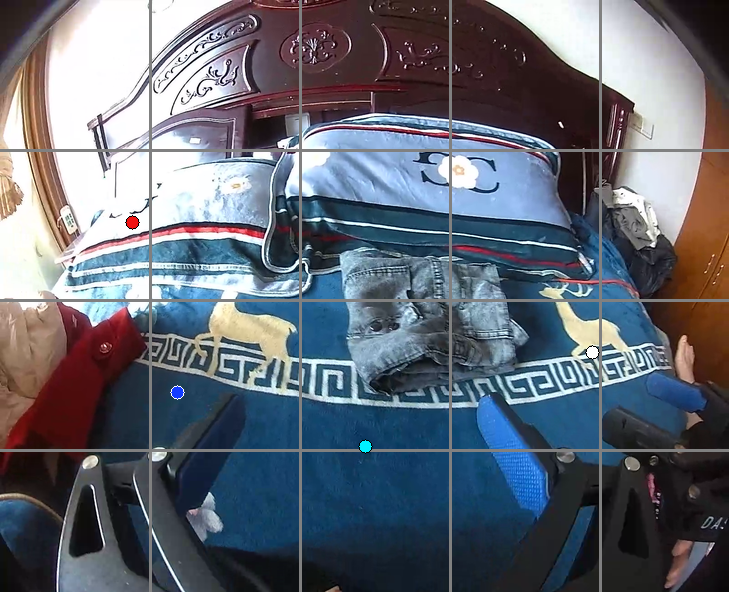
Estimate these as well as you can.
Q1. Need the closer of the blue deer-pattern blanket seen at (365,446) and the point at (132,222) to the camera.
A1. the blue deer-pattern blanket seen at (365,446)

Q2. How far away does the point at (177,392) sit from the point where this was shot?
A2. 11.8 inches

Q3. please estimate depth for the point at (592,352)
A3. 13.3 inches

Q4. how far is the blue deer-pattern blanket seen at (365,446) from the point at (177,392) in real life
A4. 9.8 inches

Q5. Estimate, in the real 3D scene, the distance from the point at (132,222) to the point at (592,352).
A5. 36.8 inches

